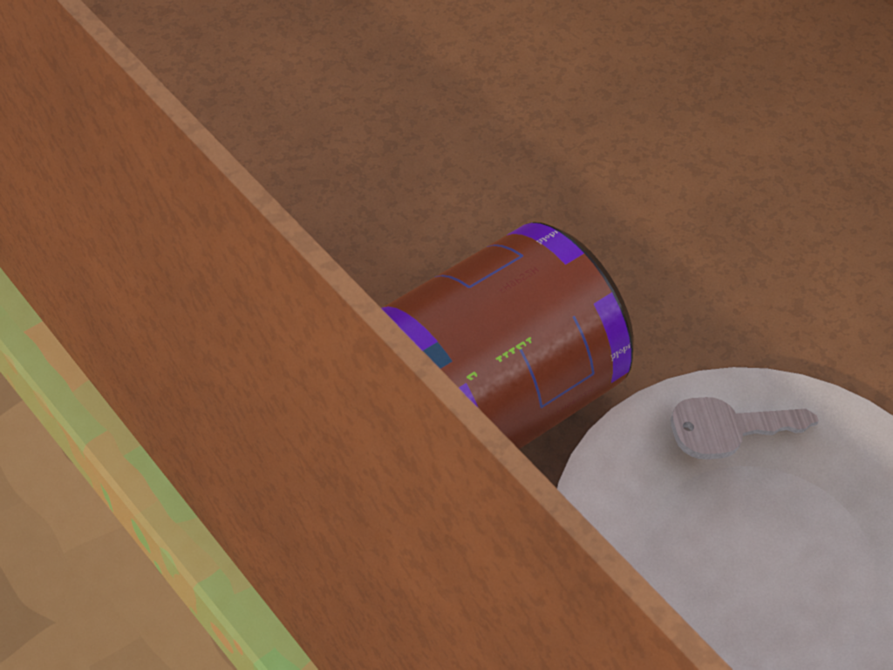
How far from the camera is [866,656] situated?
500 millimetres

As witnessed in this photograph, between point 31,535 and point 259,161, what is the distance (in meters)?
0.937

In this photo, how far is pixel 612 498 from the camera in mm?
535

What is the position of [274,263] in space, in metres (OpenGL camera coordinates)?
(-0.038, 0.016, -0.347)

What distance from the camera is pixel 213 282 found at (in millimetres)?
392

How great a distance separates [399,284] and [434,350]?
108 millimetres

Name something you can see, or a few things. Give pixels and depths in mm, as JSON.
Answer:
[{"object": "key", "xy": [728, 426], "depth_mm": 541}]

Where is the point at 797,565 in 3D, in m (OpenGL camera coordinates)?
(0.118, -0.077, -0.527)

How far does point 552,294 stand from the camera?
0.524 meters

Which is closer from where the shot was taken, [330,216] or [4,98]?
[4,98]

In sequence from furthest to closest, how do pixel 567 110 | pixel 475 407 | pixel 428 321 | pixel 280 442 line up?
pixel 567 110, pixel 428 321, pixel 280 442, pixel 475 407

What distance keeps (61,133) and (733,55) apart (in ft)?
1.155

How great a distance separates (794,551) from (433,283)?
15.2 cm

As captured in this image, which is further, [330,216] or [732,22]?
[732,22]

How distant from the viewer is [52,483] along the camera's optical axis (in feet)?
5.028

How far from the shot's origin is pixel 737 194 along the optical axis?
0.641m

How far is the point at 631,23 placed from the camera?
70.8 centimetres

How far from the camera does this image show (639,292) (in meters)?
0.608
